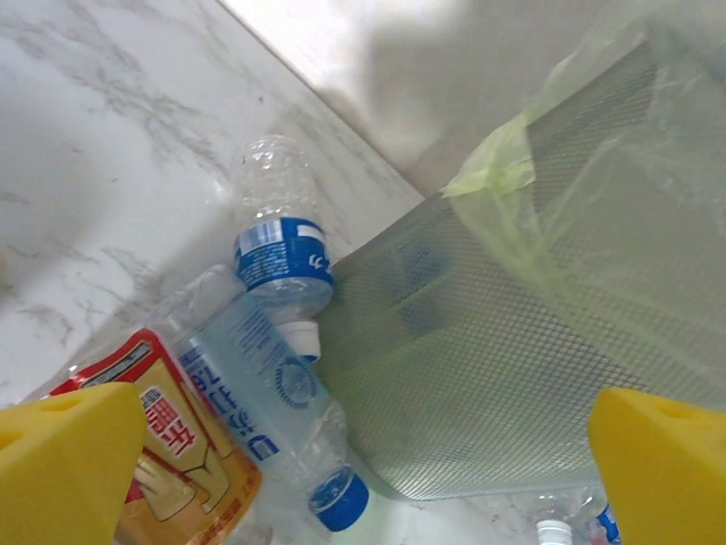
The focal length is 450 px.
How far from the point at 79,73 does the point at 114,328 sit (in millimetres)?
178

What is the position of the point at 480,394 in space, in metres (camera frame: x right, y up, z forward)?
(0.064, -0.067, 0.239)

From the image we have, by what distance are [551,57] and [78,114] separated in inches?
18.05

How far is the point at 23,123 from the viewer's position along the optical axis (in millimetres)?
248

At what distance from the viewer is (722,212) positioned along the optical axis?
15.2cm

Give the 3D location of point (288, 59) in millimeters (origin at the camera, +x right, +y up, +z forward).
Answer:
(-83, 241, 504)

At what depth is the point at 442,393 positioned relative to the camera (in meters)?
0.251

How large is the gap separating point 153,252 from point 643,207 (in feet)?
0.849

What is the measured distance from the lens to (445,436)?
26.0 centimetres

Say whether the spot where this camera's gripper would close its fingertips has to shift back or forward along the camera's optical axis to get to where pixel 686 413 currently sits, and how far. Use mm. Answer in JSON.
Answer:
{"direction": "back", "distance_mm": 17}

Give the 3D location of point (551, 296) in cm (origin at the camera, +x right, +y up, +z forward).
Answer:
(8.6, -1.2, 20.0)

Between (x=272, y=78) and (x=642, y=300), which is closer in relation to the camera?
(x=642, y=300)

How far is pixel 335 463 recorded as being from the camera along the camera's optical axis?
0.248 meters

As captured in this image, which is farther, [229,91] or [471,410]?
[229,91]

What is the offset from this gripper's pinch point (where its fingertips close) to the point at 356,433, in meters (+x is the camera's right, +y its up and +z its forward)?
(-0.004, -0.078, 0.200)

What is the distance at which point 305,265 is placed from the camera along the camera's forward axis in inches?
11.00

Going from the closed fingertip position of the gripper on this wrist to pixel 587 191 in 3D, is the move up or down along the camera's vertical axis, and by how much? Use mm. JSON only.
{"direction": "up", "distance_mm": 62}

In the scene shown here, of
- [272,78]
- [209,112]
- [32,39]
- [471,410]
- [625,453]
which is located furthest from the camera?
[272,78]

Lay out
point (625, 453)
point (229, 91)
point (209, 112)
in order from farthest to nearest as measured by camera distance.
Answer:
1. point (229, 91)
2. point (209, 112)
3. point (625, 453)

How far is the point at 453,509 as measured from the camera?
0.380 m

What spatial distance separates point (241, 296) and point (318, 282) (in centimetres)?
6.0

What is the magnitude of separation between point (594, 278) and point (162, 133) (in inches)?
11.66

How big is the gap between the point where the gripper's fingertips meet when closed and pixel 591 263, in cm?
13.4

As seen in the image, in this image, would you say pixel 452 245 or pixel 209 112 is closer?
pixel 452 245

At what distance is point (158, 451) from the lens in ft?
0.565

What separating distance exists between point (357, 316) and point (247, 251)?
3.27 inches

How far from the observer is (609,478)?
88 mm
